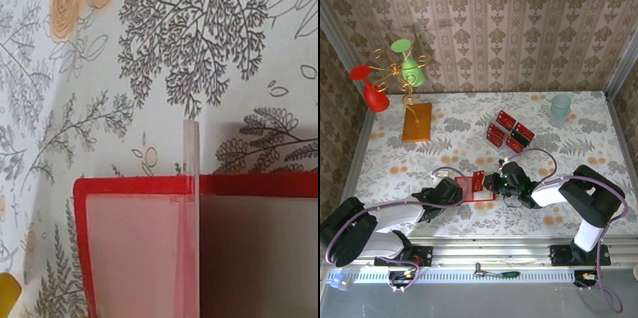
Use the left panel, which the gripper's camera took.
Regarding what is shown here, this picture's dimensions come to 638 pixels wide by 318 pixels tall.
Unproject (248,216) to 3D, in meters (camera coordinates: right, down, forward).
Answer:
(0.023, 0.015, 0.123)

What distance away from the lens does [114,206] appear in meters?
0.170

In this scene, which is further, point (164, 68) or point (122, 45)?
point (122, 45)

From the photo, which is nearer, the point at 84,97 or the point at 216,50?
the point at 216,50

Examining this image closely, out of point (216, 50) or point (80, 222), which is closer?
point (216, 50)

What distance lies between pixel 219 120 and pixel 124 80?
61 millimetres

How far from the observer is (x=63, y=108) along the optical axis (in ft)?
0.788

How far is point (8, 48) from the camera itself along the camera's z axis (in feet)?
1.046

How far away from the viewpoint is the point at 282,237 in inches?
4.44

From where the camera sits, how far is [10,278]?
0.270 metres

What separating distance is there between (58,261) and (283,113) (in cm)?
15.2

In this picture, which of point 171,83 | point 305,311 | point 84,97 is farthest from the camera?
point 84,97

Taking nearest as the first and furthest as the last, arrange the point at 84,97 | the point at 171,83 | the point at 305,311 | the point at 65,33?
the point at 305,311, the point at 171,83, the point at 84,97, the point at 65,33

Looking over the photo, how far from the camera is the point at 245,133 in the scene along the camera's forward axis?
0.437 ft

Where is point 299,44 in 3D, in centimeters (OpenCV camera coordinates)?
(3.6, -2.9, 11.9)

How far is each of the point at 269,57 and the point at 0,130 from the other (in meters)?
0.240

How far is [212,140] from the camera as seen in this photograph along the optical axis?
145 millimetres

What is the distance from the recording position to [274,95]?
0.125 metres

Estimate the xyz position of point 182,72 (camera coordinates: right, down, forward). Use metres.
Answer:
(0.008, -0.029, 0.160)

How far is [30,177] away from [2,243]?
0.063m

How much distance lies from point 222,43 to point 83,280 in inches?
4.45

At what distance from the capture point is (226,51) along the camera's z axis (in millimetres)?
142

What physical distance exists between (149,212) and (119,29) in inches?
3.36
